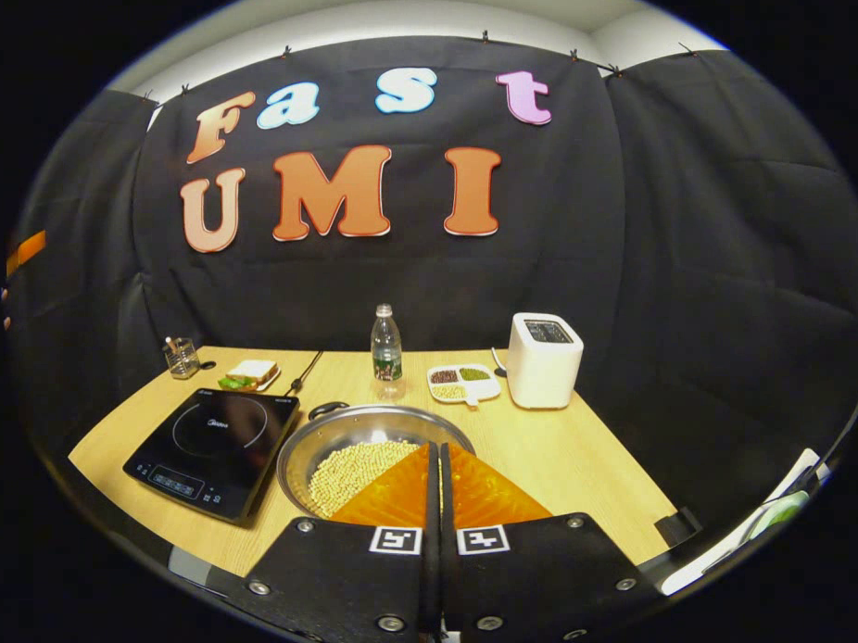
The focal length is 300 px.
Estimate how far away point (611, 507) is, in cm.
26.8
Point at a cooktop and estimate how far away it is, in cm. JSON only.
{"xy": [205, 456], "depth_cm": 29.4}
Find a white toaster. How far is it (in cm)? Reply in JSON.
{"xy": [542, 363], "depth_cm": 50.2}
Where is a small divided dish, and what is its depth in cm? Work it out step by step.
Location: (460, 382)
Edge pixels: (428, 384), (498, 384)
Size in the image = 498 - 428 = 70 px
Real size: about 15.3 cm
Depth = focal length * real size / size in the image = 300 * 15.3 / 70 = 65.6 cm
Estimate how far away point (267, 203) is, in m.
0.718
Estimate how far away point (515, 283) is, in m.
0.881
